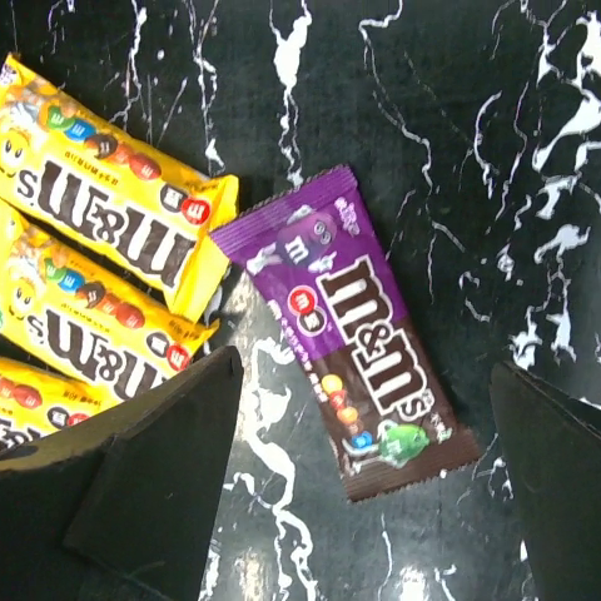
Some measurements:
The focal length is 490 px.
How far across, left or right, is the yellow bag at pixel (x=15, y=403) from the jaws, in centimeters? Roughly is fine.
left by 16 cm
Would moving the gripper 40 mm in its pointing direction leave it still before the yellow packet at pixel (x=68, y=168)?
yes
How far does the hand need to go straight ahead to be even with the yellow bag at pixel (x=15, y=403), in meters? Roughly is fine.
approx. 0.03 m
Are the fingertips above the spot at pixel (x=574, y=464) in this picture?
yes
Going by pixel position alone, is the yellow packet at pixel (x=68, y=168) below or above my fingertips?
above
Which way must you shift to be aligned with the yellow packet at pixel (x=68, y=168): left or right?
left
